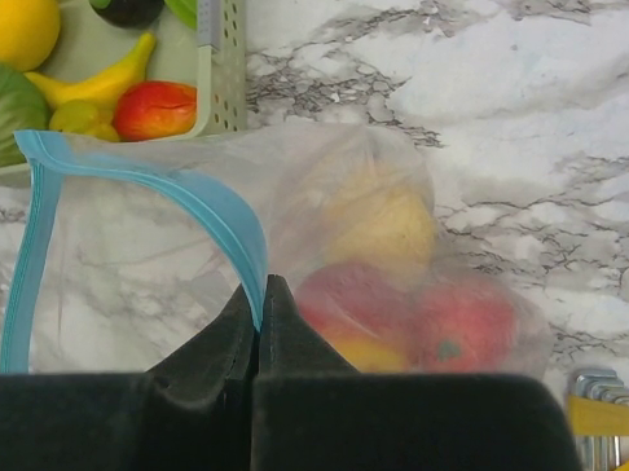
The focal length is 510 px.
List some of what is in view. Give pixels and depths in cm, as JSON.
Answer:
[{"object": "green basket", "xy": [220, 30], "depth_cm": 36.2}, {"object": "banana", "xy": [105, 82], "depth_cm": 42.8}, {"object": "lemon", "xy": [20, 26], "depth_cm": 44.8}, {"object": "red-orange fruit", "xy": [157, 106], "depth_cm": 38.5}]

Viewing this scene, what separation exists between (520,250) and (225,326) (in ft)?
0.93

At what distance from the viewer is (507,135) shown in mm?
349

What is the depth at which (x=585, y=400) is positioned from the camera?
314mm

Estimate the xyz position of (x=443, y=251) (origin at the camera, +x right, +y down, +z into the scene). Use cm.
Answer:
(8.9, 1.1, 35.7)

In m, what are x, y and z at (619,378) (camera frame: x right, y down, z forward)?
(0.183, 0.086, 0.315)

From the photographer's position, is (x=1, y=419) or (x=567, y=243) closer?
(x=1, y=419)

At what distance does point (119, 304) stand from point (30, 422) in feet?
1.46

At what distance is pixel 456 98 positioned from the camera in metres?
0.36

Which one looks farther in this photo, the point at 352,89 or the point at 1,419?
the point at 352,89

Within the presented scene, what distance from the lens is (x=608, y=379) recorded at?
0.32m

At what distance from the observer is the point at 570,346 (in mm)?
326

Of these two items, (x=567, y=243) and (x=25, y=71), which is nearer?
(x=567, y=243)

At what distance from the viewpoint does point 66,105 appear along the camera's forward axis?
42.5 cm

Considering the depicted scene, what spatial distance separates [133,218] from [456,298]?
28.6 centimetres

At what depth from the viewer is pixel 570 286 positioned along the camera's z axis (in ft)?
1.08

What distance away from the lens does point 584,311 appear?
325mm

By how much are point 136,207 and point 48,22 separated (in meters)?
0.20
